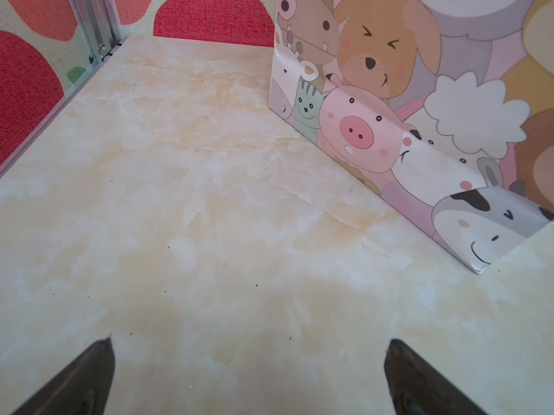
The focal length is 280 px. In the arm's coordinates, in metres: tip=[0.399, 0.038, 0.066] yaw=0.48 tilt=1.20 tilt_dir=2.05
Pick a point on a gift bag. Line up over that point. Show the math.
Gift bag: at (464, 69)
Going straight down, the gripper lands at: (244, 387)
Gap right in the image ≈ 0.108 m
Gap up in the image ≈ 0.105 m
Image right, in the arm's axes = (cos(yaw), sin(yaw)) = (cos(0.48), sin(0.48)) = (0.887, 0.462)
Image up, in the arm's axes = (-sin(yaw), cos(yaw)) = (-0.462, 0.887)
Move = gap right × image right + gap up × image up = 0.108 × (0.887, 0.462) + 0.105 × (-0.462, 0.887) = (0.047, 0.143) m
Goal = tip + move = (0.399, 0.038) + (0.047, 0.143) = (0.446, 0.181) m
Length of the move = √(0.047² + 0.143²) = 0.151 m
Lined up before the move (within 0.02 m)? 0.151 ≥ 0.02, so no
